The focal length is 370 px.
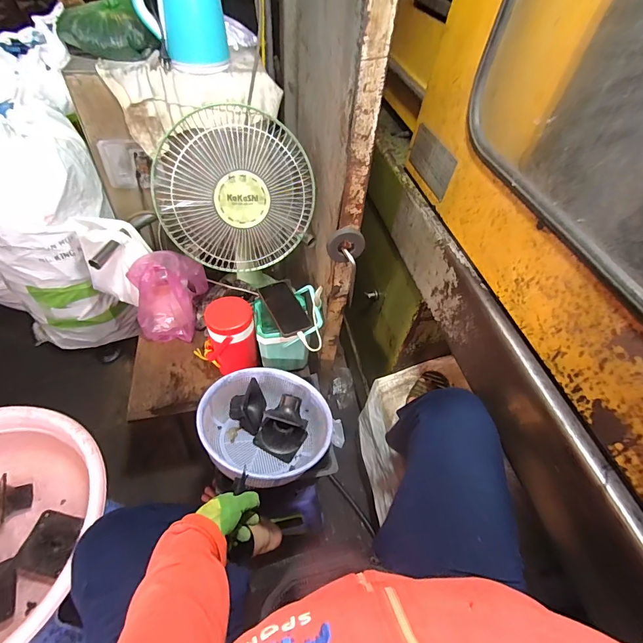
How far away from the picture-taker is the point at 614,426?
0.429 metres

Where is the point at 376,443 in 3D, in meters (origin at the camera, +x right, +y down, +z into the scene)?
(0.157, 0.346, 1.036)

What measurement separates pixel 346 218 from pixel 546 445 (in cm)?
46.2

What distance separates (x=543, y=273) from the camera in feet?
1.678

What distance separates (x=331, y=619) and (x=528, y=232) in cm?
52.7

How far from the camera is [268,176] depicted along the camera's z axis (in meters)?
0.819

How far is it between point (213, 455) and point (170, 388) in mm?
333

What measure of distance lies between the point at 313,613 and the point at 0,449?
2.583 feet

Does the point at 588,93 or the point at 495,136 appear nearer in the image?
the point at 588,93

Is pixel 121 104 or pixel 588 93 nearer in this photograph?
pixel 588 93

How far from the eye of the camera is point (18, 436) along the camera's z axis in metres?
0.738

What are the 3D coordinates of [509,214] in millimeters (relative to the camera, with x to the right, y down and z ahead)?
(291, -165, 568)

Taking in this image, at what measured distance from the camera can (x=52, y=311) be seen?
3.912 ft

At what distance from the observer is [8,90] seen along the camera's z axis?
0.947 metres

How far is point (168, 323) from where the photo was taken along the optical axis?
97.0cm

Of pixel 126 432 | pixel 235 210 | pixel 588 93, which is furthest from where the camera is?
pixel 126 432

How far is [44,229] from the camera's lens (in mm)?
964

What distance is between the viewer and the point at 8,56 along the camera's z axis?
3.555 feet

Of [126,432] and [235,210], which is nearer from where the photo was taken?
[235,210]

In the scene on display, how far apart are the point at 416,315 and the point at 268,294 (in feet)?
1.672

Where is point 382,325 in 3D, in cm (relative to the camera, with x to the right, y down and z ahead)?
(18.0, 1.3, 107.6)

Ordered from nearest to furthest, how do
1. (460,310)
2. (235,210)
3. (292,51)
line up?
(460,310)
(235,210)
(292,51)

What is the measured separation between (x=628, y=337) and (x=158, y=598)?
0.590m
